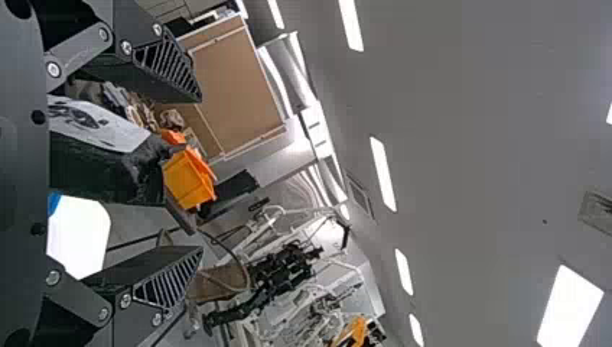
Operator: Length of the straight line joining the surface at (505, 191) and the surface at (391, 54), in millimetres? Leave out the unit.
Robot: 1560
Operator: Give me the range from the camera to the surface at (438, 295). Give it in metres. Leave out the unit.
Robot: 4.675
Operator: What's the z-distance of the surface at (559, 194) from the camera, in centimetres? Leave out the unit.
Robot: 199.1
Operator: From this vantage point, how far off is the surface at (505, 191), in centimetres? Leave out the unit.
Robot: 241.5
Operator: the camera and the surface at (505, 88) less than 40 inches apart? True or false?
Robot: False
